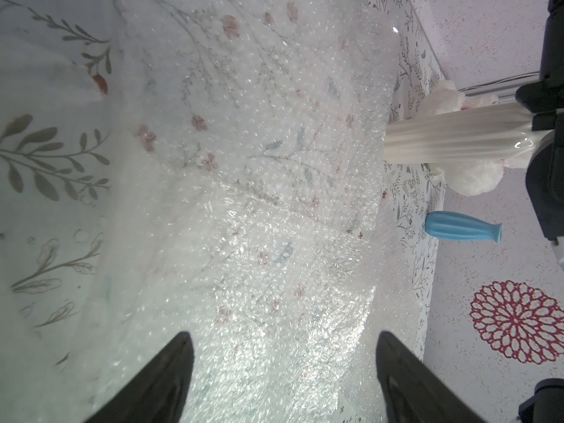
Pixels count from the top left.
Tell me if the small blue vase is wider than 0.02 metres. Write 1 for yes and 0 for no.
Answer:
1
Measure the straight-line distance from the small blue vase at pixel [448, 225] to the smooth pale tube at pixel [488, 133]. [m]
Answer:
0.287 metres.
